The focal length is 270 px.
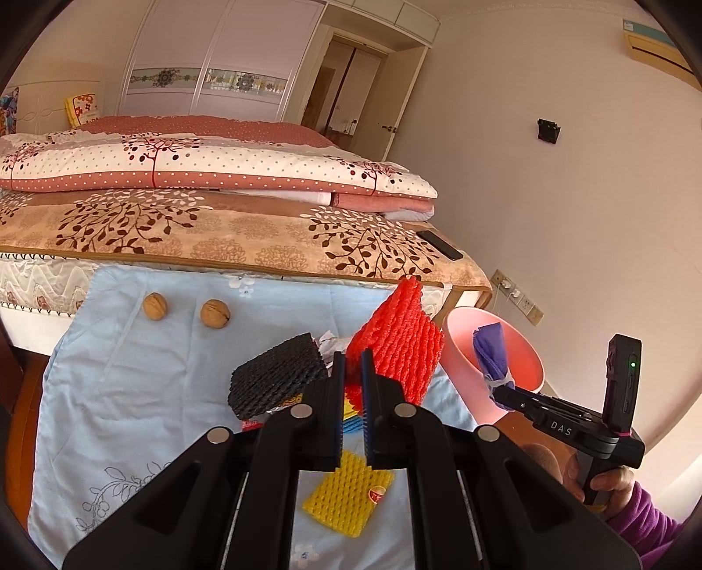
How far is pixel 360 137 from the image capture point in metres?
3.06

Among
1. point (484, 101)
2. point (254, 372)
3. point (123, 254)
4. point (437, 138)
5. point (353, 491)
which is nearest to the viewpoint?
point (353, 491)

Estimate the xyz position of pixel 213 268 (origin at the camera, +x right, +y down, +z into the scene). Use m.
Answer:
(-0.260, -0.038, 0.461)

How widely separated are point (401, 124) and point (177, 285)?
278.7 cm

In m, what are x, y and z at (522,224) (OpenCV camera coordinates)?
(1.009, -0.384, 1.334)

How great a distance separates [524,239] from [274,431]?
5.440 feet

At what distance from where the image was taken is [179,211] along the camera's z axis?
0.48 m

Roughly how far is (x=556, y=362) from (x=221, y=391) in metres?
1.52

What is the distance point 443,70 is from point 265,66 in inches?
65.06

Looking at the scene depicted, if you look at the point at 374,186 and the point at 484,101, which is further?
the point at 484,101

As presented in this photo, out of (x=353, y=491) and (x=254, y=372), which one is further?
(x=254, y=372)

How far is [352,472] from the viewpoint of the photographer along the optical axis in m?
0.20

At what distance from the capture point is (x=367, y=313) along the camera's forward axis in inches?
17.20

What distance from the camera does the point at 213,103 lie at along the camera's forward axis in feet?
5.96

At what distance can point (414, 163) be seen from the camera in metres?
2.26

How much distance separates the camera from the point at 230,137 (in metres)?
1.11

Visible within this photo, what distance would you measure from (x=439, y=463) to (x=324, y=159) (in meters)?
0.74

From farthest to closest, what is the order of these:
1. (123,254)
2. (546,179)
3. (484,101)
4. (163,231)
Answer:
(484,101), (546,179), (163,231), (123,254)

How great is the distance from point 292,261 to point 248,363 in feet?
0.99

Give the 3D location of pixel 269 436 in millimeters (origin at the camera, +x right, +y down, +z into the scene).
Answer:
(-24, 42, 66)

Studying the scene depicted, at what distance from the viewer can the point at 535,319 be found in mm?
1239

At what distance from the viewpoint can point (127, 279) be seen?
290mm
